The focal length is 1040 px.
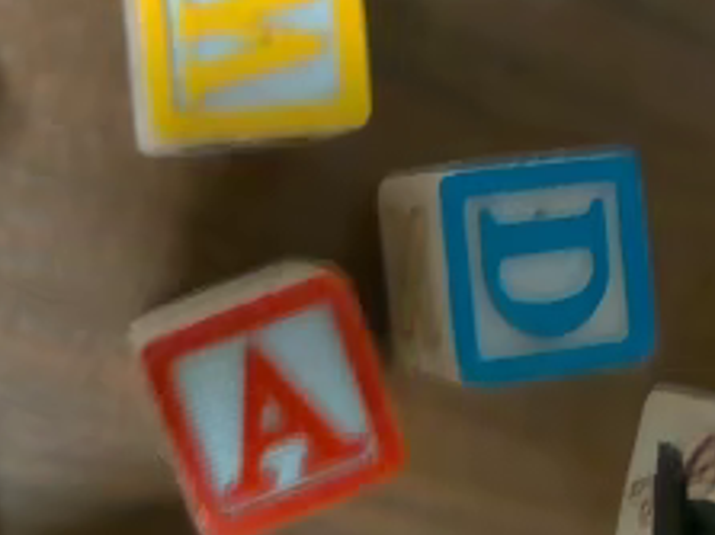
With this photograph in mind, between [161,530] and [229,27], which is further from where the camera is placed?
[161,530]

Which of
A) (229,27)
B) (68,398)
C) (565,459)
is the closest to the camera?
(229,27)

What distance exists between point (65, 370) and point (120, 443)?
15 millimetres

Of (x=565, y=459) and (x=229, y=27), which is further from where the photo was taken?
(x=565, y=459)

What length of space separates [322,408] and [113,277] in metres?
0.04

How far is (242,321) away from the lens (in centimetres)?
13.8

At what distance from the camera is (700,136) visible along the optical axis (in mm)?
189

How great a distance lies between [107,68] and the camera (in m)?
0.16

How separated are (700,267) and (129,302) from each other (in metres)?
0.10

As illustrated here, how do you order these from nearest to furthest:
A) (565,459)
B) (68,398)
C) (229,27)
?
(229,27) → (68,398) → (565,459)

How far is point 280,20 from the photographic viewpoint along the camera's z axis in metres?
0.14

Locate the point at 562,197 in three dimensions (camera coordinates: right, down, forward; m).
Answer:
(0.028, -0.010, 0.149)

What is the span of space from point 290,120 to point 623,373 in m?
0.08

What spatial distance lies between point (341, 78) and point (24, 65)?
0.177 ft

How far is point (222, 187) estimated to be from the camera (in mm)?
168

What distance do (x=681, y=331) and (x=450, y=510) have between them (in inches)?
2.04

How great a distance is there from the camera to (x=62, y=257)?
162 mm

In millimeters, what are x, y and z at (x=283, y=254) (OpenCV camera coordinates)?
(-12, -2, 171)

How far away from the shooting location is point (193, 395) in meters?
0.14

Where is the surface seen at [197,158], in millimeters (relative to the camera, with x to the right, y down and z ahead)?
(-26, -18, 166)

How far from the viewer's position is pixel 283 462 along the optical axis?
140 mm

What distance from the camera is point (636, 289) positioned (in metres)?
0.15
